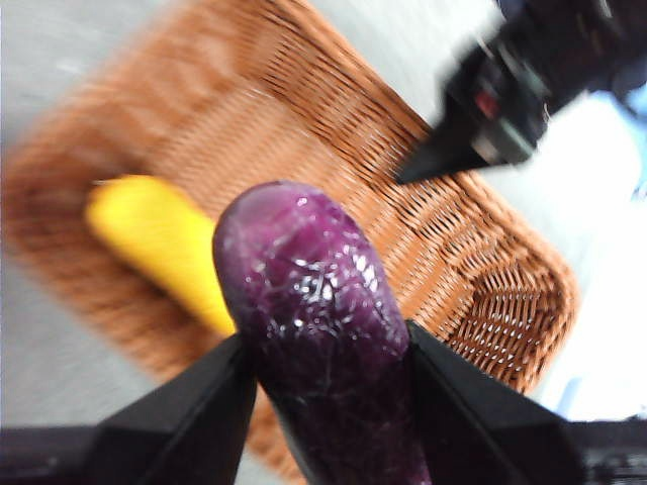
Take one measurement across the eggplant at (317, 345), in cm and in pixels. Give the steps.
Real size: about 3.6 cm
Endpoints: (256, 371), (398, 312)
Apparent size = sqrt((398 - 256)^2 + (371 - 312)^2) = 154 px
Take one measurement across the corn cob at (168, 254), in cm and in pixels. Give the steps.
Real size: about 5.3 cm
Endpoints: (149, 278), (204, 211)
Apparent size = sqrt((204 - 149)^2 + (278 - 211)^2) = 87 px
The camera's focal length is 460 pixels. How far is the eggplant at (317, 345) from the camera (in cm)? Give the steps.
Depth = focal length * real size / apparent size = 460 * 3.6 / 154 = 10.8 cm
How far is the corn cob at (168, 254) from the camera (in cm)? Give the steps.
Depth = focal length * real size / apparent size = 460 * 5.3 / 87 = 28.0 cm
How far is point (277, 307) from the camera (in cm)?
9.8
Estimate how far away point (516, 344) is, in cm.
32.8
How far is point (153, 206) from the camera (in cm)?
27.3
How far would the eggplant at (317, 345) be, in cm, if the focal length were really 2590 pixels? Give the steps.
Depth = focal length * real size / apparent size = 2590 * 3.6 / 154 = 60.5 cm
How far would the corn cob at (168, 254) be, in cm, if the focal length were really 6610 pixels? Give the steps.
Depth = focal length * real size / apparent size = 6610 * 5.3 / 87 = 402.7 cm
